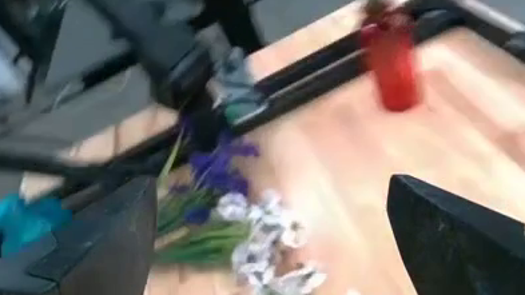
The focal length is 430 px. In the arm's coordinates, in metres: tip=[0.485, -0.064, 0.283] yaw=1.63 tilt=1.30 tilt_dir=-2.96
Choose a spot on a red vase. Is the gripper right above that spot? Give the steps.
Red vase: pixel (388, 24)
Going straight down, the gripper lands: below the image
Gap right in the image ≈ 0.084 m
Gap up in the image ≈ 0.344 m
Image right, in the arm's axes = (cos(yaw), sin(yaw)) = (cos(1.63), sin(1.63)) = (-0.059, 0.998)
Image up, in the arm's axes = (-sin(yaw), cos(yaw)) = (-0.998, -0.059)
Move = gap right · image right + gap up · image up = 0.084 · (-0.059, 0.998) + 0.344 · (-0.998, -0.059) = (-0.348, 0.064) m
New position = tip + move = (0.485, -0.064) + (-0.348, 0.064) = (0.137, 0.000) m
Distance to move = √((-0.348)² + 0.064²) = 0.354 m
Lined up (within 0.02 m)? 0.354 ≥ 0.02, so no
